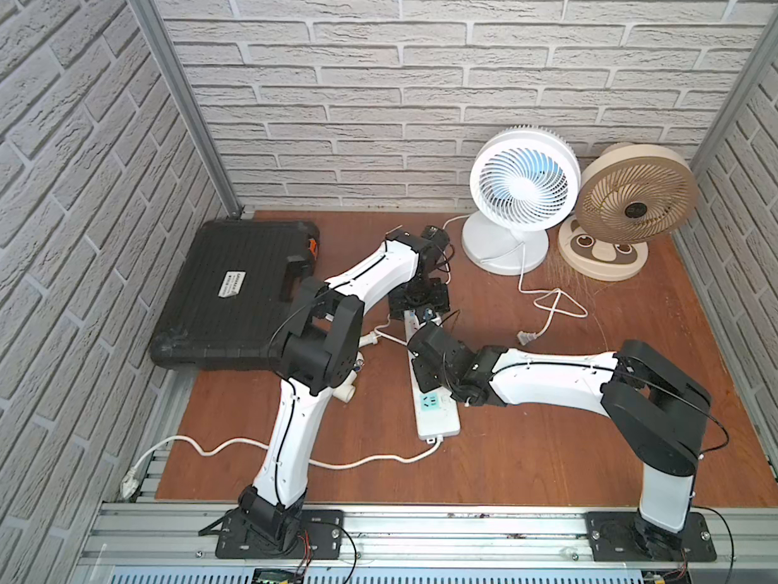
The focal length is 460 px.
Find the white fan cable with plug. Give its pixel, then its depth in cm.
(553, 301), 92.8 cm
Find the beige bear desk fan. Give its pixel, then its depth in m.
(630, 196), 0.919 m
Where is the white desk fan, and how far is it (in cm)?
(523, 181), 90.5 cm
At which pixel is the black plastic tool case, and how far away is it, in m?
(238, 285), 0.981 m
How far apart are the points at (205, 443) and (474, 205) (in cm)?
70.1
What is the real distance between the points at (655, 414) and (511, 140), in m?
0.559
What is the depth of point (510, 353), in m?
0.648
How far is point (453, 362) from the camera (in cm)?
69.5
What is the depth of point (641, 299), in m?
1.060
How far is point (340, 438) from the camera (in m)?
0.863
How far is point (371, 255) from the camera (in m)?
0.706
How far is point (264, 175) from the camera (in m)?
1.183
